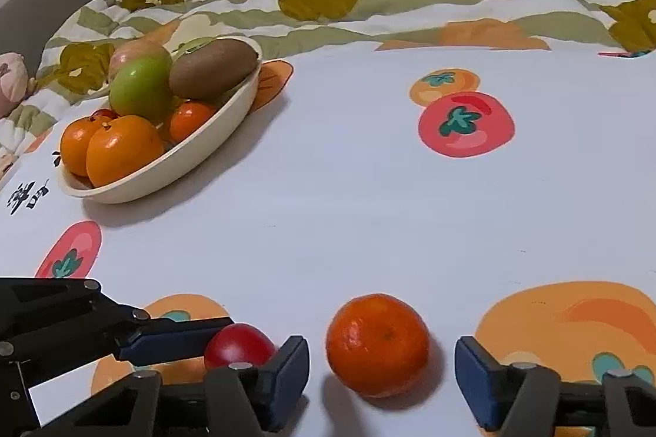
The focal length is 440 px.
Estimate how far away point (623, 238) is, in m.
0.187
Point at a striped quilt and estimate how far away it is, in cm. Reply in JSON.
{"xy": [569, 3], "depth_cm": 60.7}
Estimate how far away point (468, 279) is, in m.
0.195
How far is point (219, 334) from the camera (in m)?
0.177
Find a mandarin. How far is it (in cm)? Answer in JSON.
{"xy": [376, 337], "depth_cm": 15.5}
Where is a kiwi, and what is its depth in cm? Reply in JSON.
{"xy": [216, 67], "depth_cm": 26.9}
